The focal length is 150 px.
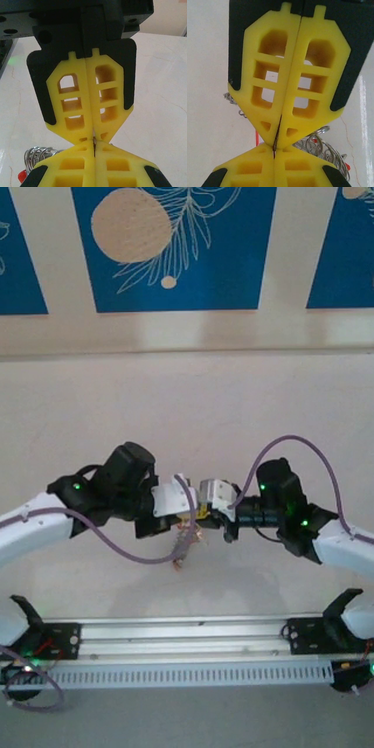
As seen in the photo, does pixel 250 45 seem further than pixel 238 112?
No

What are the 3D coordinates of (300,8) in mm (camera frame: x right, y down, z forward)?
(7, -29, 53)

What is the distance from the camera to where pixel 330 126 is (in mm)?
230

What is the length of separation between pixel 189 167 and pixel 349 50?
282 millimetres

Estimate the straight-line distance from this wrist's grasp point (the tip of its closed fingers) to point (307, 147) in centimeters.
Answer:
13.7

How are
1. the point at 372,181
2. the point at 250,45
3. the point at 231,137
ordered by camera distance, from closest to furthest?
the point at 250,45 → the point at 372,181 → the point at 231,137

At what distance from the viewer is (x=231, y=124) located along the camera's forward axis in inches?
9.77

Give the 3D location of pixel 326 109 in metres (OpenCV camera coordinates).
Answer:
(0.020, 0.007, 0.066)

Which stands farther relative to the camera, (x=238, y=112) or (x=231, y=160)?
(x=238, y=112)

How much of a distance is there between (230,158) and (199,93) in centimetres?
13.1

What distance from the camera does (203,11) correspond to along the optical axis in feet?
1.09

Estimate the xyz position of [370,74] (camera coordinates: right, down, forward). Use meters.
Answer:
(0.140, -0.030, 0.246)

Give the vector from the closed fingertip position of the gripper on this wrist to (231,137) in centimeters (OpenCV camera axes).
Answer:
(-7.4, 3.6, 14.8)

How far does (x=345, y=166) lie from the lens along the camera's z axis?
20.7 cm

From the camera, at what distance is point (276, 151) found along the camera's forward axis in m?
0.08

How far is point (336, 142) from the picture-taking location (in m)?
0.22

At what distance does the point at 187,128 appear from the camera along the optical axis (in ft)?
0.84

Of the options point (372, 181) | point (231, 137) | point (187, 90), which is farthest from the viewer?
point (187, 90)

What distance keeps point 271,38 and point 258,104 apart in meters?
0.03

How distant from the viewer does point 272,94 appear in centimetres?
25.0

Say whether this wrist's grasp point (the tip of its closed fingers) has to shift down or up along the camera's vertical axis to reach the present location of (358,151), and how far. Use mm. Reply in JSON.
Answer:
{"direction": "down", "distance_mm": 46}

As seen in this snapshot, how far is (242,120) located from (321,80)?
205mm

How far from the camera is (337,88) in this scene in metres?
0.06

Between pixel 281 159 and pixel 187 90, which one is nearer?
pixel 281 159

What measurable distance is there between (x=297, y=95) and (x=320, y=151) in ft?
0.55

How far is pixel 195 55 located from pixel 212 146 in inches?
7.22

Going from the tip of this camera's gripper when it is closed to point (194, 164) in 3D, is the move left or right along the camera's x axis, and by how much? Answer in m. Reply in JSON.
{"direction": "left", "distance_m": 0.134}
